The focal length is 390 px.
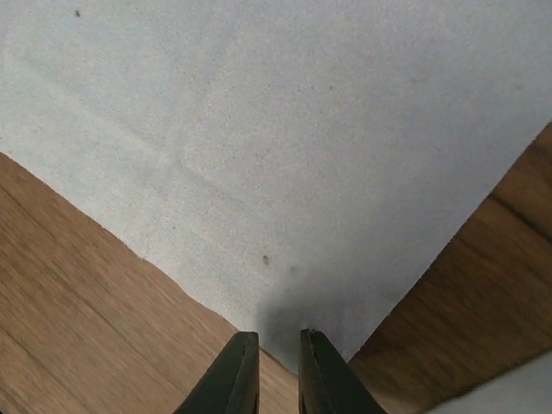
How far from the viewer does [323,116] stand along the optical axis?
82 mm

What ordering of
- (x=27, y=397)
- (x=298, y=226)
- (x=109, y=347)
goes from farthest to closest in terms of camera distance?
1. (x=27, y=397)
2. (x=109, y=347)
3. (x=298, y=226)

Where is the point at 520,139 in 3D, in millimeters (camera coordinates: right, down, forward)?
(45, -12, 71)

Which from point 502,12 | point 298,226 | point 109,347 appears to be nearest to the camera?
point 502,12

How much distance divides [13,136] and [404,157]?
0.11m

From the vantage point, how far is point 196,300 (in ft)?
0.35

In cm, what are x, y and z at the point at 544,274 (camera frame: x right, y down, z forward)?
(5.2, 1.3, 7.5)

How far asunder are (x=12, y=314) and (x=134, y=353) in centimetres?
5.4

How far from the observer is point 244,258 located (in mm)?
97

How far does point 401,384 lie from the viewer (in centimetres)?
9.0

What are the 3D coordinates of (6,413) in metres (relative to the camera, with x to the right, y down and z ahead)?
(-0.110, 0.084, 0.154)

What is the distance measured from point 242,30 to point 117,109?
3.9 centimetres

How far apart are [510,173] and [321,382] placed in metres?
0.05

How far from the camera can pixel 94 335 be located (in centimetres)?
12.4

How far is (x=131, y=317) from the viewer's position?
116 millimetres

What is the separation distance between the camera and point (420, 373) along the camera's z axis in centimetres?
8.8

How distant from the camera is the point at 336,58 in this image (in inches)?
3.10

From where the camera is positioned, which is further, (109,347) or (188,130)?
(109,347)

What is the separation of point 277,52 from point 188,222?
4.7 cm

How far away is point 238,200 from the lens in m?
0.09

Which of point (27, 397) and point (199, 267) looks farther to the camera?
point (27, 397)

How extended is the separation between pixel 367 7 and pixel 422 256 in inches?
2.01

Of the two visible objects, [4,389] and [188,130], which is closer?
[188,130]
